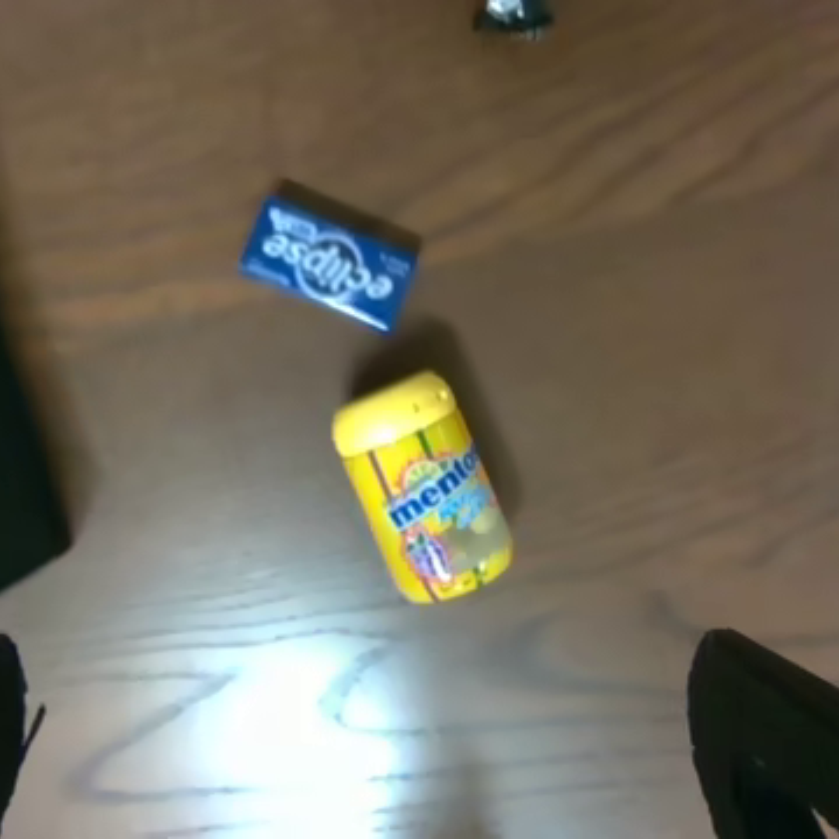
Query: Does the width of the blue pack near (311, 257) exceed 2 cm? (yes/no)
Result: yes
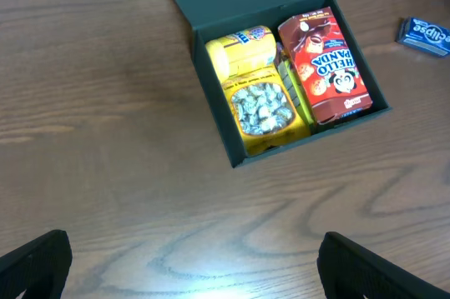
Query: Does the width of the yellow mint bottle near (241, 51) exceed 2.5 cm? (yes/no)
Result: yes
